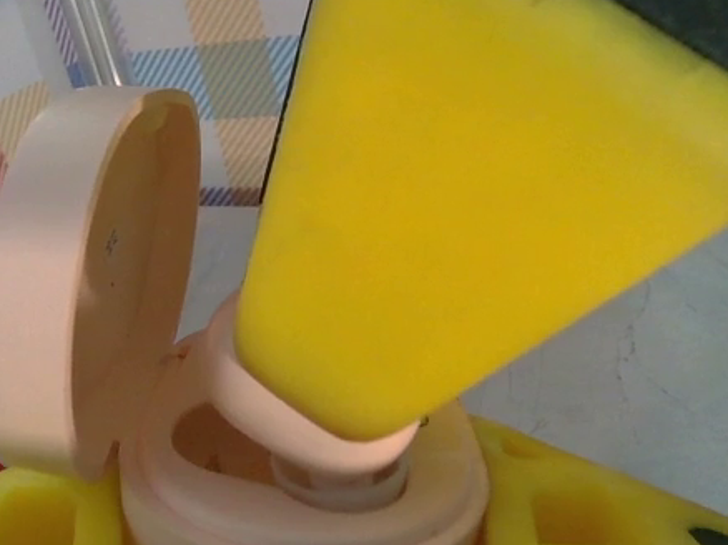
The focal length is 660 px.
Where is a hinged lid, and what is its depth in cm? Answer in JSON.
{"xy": [77, 289], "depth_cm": 4.9}
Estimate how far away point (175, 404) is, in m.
0.067
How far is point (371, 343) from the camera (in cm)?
4.9
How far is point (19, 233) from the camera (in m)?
0.049
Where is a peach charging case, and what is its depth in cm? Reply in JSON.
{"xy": [326, 515], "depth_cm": 5.4}
